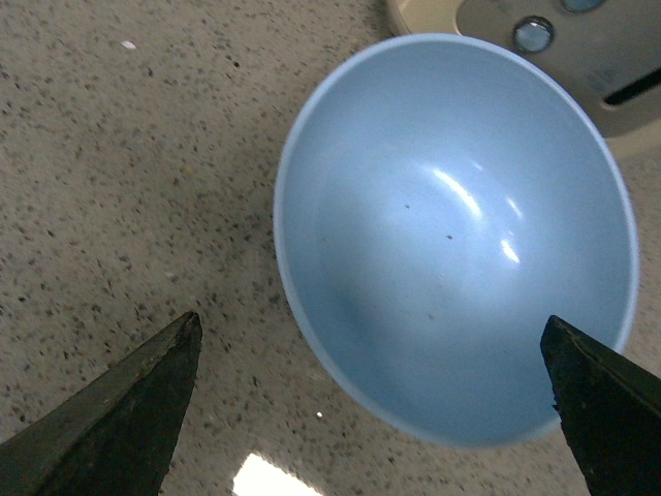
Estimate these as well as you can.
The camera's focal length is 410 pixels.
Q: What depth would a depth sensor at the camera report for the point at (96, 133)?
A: Along the camera's viewing axis, the point at (96, 133) is 15.2 centimeters out.
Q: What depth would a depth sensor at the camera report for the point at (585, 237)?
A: Along the camera's viewing axis, the point at (585, 237) is 16.2 centimeters out.
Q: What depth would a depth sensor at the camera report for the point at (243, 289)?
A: Along the camera's viewing axis, the point at (243, 289) is 15.6 centimeters out.
